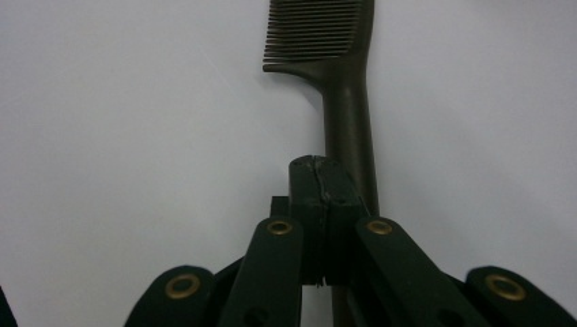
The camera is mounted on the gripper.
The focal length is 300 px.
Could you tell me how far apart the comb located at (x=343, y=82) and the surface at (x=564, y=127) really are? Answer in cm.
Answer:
10.0 cm.
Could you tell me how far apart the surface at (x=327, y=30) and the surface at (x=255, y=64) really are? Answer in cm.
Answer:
3.7 cm.
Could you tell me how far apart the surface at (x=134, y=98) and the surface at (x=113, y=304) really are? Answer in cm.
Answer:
8.8 cm.
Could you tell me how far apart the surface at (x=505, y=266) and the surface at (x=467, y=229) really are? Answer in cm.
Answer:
1.9 cm.
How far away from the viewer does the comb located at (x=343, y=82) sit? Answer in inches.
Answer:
5.0 in.
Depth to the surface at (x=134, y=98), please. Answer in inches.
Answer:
5.4 in.
